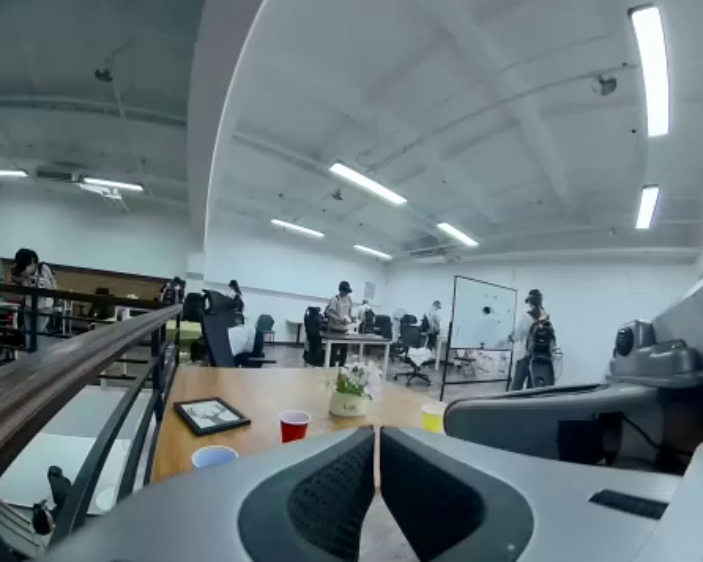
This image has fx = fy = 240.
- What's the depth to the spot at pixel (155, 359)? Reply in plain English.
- The distance from the camera to the spot at pixel (155, 359) is 3.2 feet.
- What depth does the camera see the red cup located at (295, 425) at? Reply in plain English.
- Measured from the camera, the red cup located at (295, 425) is 1.6 feet away.
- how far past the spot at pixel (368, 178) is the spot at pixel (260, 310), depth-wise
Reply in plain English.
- The front-to-back separation from the spot at pixel (368, 178) back to the spot at pixel (260, 310) is 9.8 feet.
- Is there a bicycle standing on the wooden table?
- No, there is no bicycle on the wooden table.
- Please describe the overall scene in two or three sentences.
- The photo shows a spacious indoor work area with white walls, a white ceiling and long fluorescent lights. In the foreground, a gripper faces a wooden table holding several small objects, beside a dark railing. Several people, desks, office chairs and a whiteboard are visible in the background.
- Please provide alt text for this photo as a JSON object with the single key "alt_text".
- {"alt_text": "Wide-angle view over a gripper toward a wooden table with cups, a framed picture and potted flowers, with people working in a large white room beyond."}
